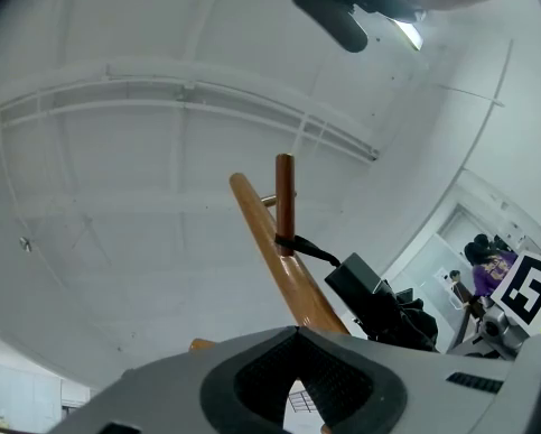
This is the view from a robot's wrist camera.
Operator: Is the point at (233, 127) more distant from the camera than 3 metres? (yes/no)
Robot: no
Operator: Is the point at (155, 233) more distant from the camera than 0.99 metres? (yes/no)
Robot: yes
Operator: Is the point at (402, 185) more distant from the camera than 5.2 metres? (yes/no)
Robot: no
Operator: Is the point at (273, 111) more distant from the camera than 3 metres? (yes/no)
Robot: no
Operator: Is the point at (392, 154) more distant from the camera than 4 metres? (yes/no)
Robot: no
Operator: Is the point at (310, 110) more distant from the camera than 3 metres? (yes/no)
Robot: no
